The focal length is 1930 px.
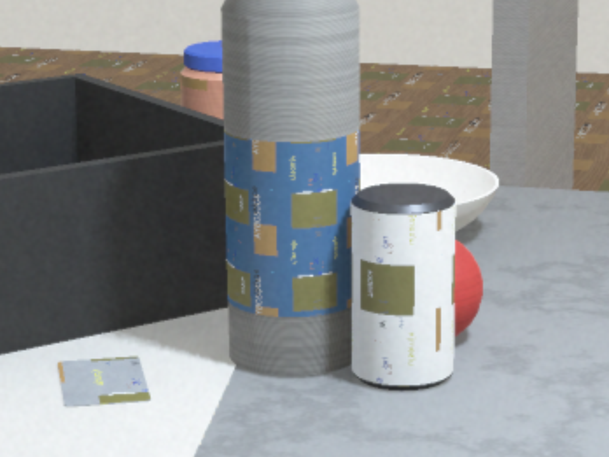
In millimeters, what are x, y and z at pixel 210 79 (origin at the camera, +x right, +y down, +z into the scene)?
(-77, -122, 1597)

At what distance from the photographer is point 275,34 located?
119.2cm

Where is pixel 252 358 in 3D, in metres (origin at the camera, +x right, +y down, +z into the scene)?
(-0.034, 0.084, 1.257)

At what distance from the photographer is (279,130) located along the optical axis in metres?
1.208

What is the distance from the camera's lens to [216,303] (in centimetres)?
138.6

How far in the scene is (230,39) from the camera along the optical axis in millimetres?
1214

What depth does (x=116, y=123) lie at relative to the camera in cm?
156.0

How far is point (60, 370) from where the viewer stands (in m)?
1.263

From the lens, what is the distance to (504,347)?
130.5 cm

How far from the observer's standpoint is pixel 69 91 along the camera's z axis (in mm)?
1609

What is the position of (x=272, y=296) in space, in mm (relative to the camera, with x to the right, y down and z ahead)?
(-21, 44, 1238)

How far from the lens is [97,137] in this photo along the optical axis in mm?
1593
